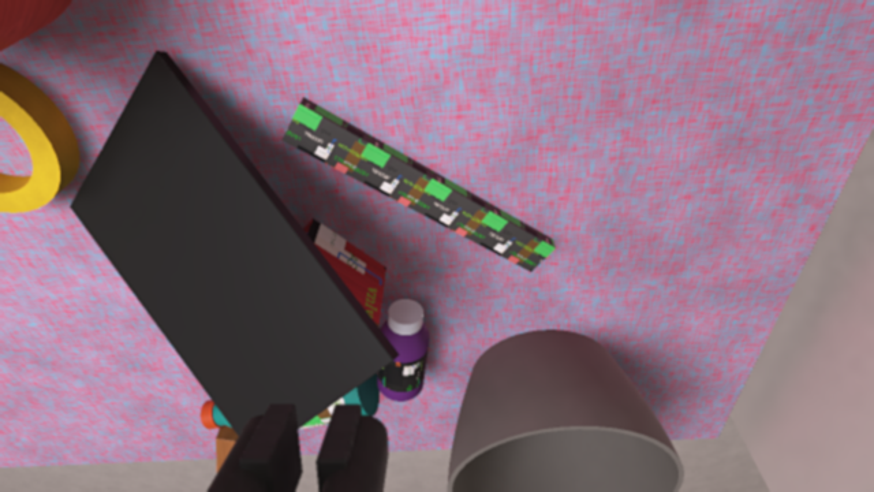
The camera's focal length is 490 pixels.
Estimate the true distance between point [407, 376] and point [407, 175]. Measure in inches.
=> 7.5 in.
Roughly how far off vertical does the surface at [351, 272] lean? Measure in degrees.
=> 0 deg.
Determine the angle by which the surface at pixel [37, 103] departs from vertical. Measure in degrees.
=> 0 deg.
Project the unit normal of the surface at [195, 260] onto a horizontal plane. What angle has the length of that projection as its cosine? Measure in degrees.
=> 58 deg.
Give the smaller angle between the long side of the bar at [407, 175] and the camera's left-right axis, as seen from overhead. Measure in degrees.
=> 33 deg.
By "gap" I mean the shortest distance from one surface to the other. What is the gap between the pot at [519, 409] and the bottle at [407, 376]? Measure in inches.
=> 1.6 in.
